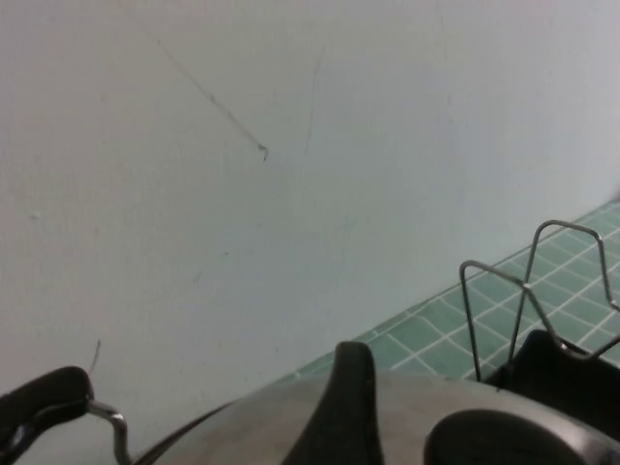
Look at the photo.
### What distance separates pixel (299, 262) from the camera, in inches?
16.6

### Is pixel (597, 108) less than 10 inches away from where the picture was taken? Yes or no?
No.

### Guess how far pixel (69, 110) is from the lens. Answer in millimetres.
276

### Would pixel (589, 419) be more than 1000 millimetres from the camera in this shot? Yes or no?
No.

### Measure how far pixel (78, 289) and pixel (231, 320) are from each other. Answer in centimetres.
11.7

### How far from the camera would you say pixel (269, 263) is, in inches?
15.9

